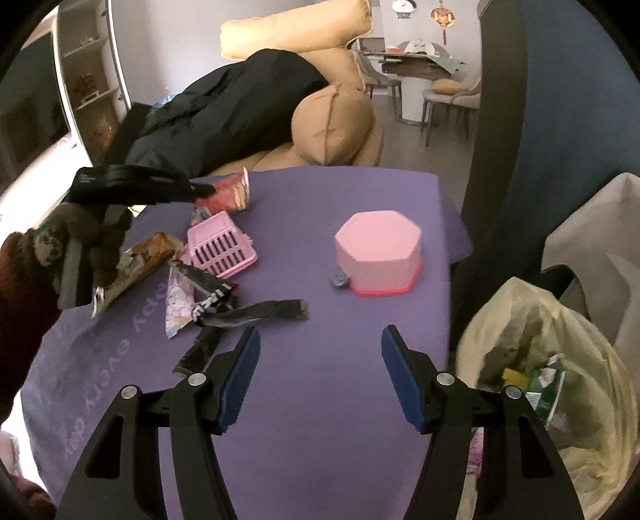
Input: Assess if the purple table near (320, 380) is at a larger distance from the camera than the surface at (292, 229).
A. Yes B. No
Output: B
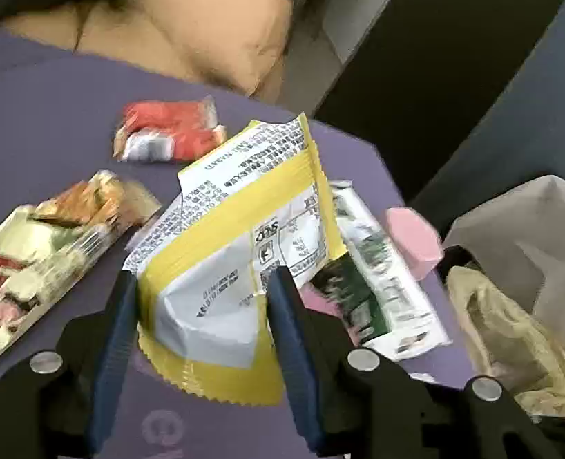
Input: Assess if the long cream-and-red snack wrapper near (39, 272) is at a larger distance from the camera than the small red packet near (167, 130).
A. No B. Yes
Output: A
